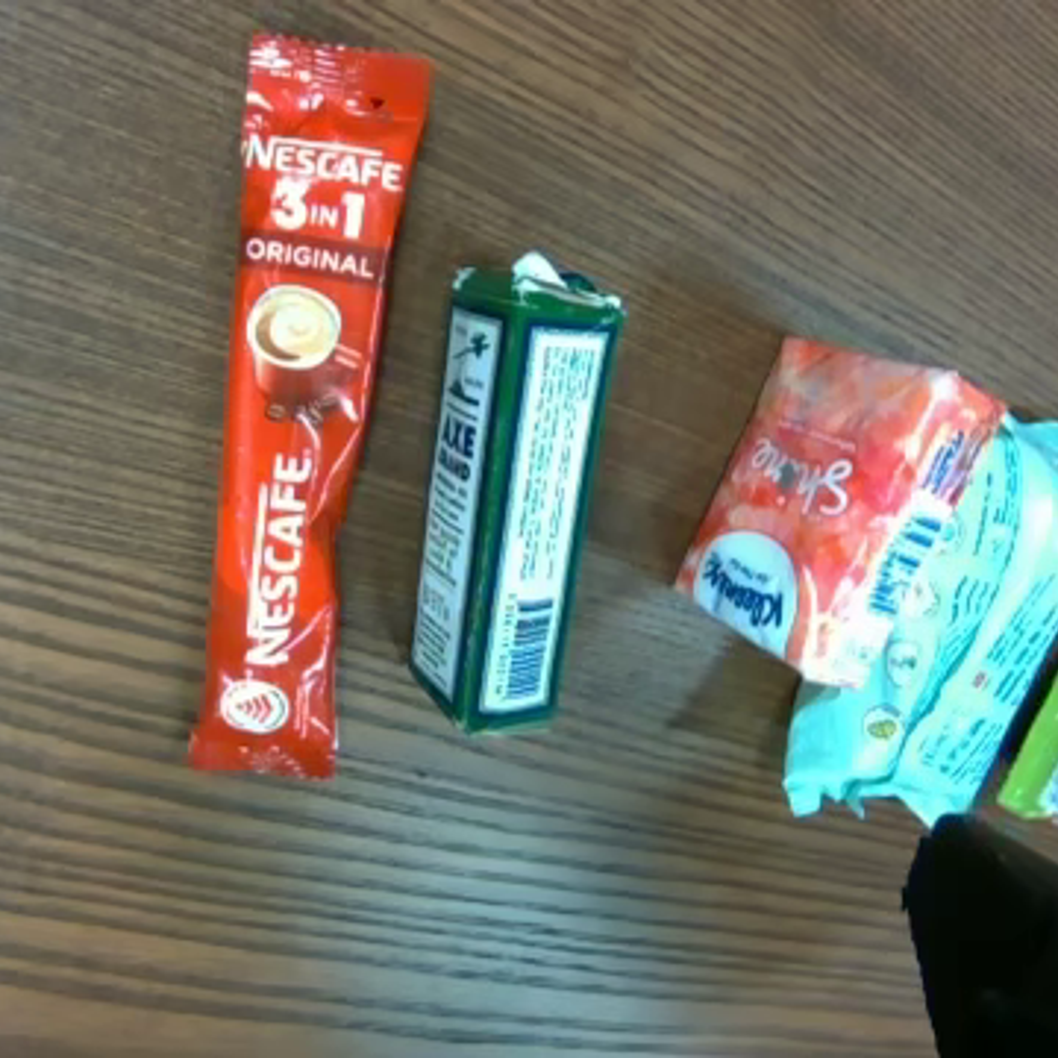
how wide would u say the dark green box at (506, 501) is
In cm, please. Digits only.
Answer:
3.6
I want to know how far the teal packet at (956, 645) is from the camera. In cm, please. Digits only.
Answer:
25.7
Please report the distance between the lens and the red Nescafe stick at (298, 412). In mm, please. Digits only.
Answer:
193
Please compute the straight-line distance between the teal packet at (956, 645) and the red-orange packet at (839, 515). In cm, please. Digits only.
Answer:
7.5
